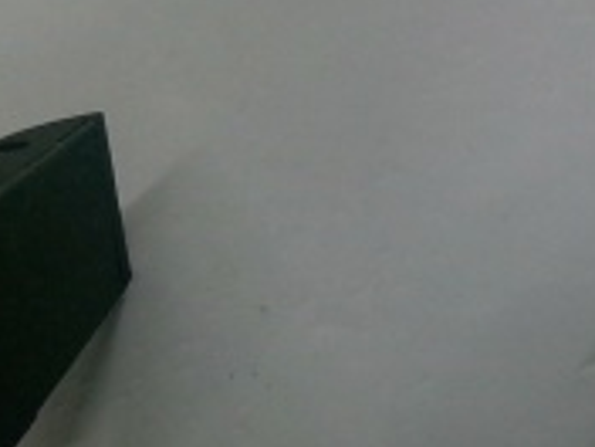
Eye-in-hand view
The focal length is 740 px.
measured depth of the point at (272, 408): 0.093 meters
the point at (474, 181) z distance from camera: 0.099 meters
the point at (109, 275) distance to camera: 0.094 meters
